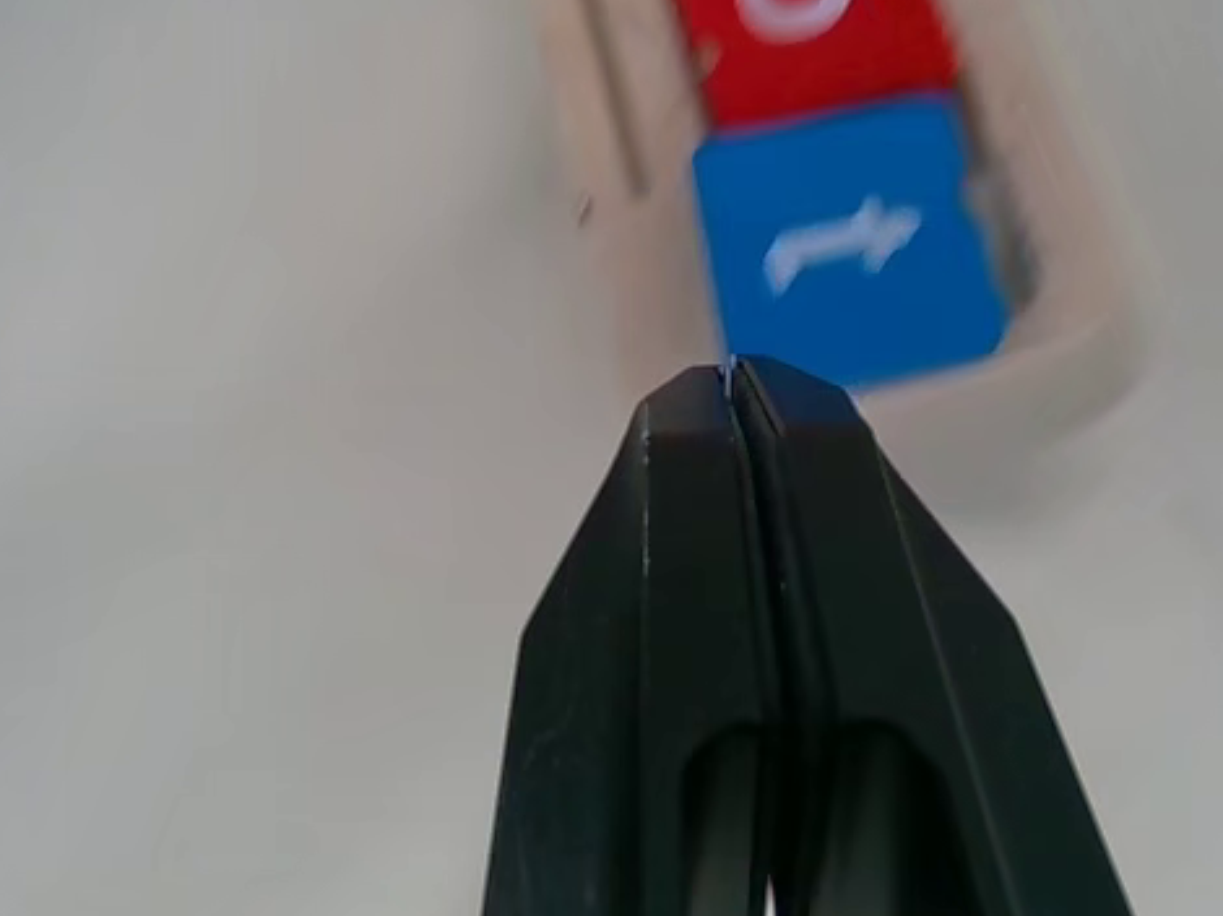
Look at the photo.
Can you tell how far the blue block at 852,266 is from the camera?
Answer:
The camera is 11 centimetres from the blue block at 852,266.
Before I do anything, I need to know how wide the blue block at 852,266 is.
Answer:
Approximately 3 centimetres.
